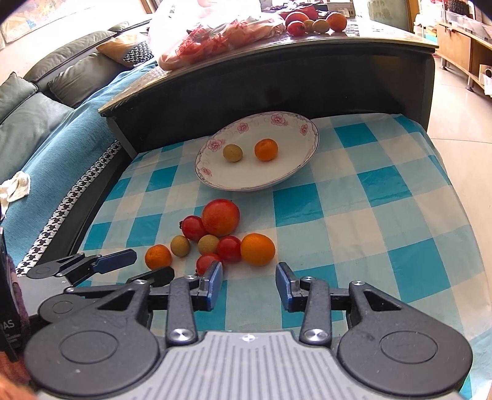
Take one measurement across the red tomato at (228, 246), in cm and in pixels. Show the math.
Physical size ≈ 2.8 cm
Opposite edges: (228, 235), (228, 262)
Size in pixels = 262 - 235 = 27 px
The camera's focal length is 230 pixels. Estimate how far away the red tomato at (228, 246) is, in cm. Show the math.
Distance = focal length × physical size / size in pixels = 230 × 2.8 / 27 = 23.9 cm
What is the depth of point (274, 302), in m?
0.21
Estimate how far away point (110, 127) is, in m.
0.42
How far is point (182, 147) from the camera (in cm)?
43.9
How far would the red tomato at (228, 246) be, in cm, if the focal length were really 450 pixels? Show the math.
Distance = focal length × physical size / size in pixels = 450 × 2.8 / 27 = 46.7 cm
